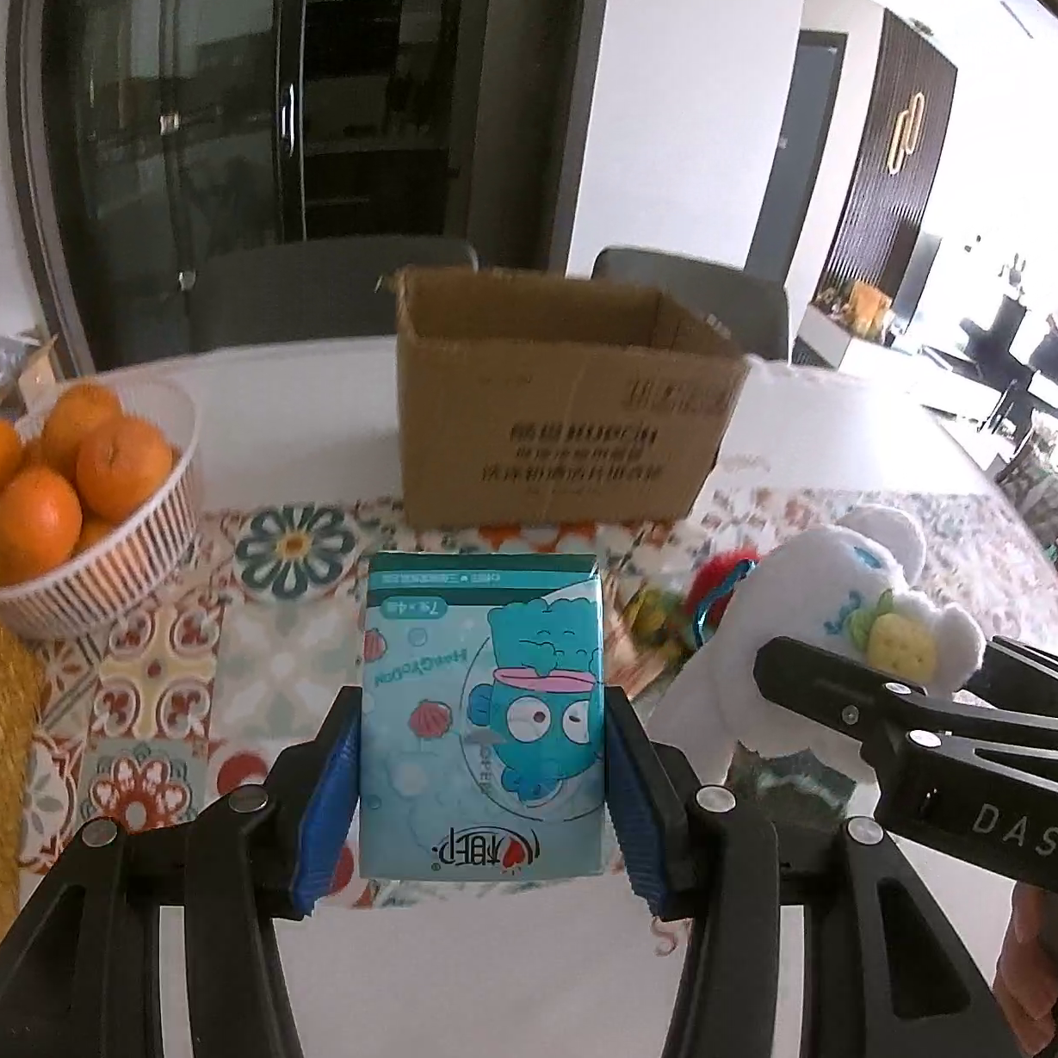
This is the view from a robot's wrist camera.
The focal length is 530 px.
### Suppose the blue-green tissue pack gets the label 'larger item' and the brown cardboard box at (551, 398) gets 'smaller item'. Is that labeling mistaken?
Yes

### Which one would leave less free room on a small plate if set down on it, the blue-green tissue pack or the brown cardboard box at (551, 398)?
The brown cardboard box

